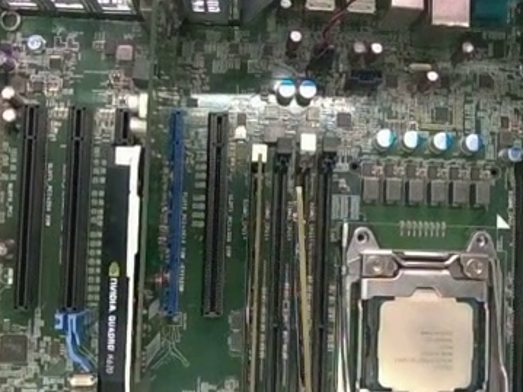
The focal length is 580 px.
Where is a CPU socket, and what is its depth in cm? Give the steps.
Location: (421, 341)
Endpoints: (338, 335), (503, 344)
Size in pixels = √((503 − 338)² + (344 − 335)²) = 165 px
Physical size ≈ 7.7 cm
Distance from the camera = focal length × physical size ÷ size in pixels = 580 × 7.7 ÷ 165 = 27.1 cm
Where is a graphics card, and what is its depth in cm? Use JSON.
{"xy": [118, 276], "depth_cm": 19.0}
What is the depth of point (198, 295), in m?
0.260
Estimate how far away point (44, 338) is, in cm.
25.4
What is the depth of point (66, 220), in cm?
25.5
